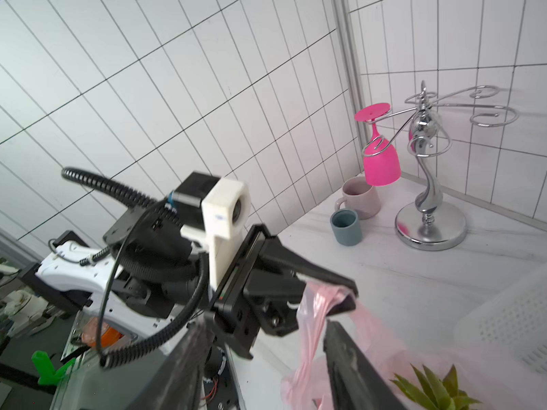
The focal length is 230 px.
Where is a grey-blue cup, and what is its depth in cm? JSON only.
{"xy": [344, 219], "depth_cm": 65.1}
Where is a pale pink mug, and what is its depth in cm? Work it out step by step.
Location: (360, 197)
Endpoints: (342, 191), (380, 204)
Apparent span = sqrt((380 - 342)^2 + (204 - 191)^2) = 40 px
Actual span ≈ 11.5 cm
Depth = focal length * actual span / apparent span = 230 * 11.5 / 40 = 66.1 cm
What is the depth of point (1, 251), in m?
0.511
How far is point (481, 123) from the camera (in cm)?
49.4
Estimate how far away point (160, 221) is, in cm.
21.3
